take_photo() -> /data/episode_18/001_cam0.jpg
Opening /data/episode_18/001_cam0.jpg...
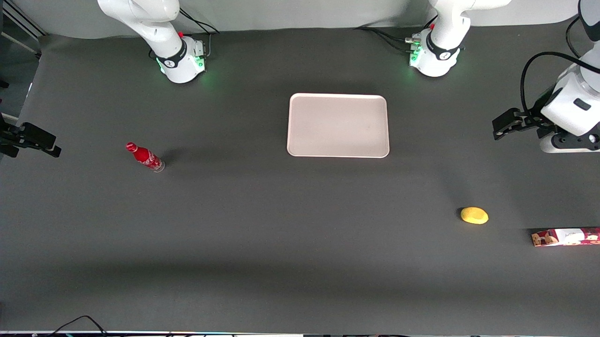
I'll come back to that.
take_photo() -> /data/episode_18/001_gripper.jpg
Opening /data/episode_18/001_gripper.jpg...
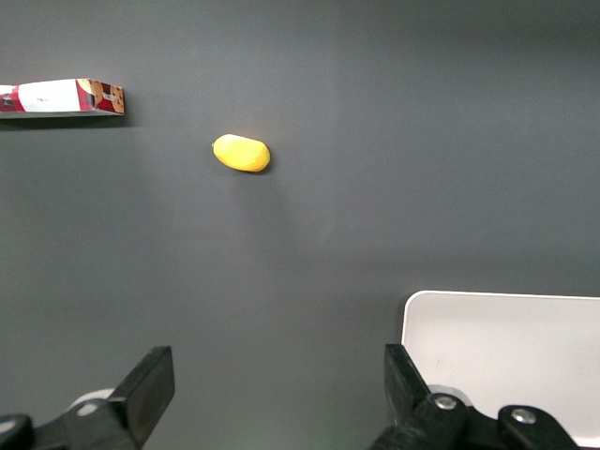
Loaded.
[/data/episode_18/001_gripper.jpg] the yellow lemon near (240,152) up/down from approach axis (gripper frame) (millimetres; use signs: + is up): 103
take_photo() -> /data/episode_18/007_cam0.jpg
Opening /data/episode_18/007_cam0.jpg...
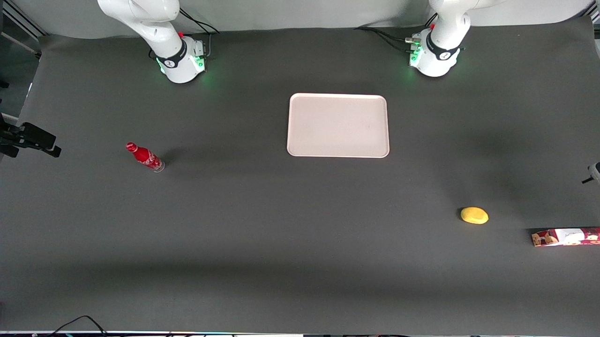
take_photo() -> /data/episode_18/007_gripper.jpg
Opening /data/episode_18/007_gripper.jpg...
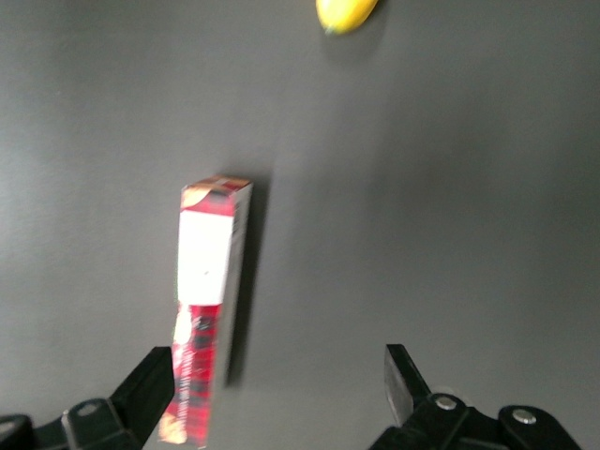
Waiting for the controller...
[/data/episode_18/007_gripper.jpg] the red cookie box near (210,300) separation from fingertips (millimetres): 166
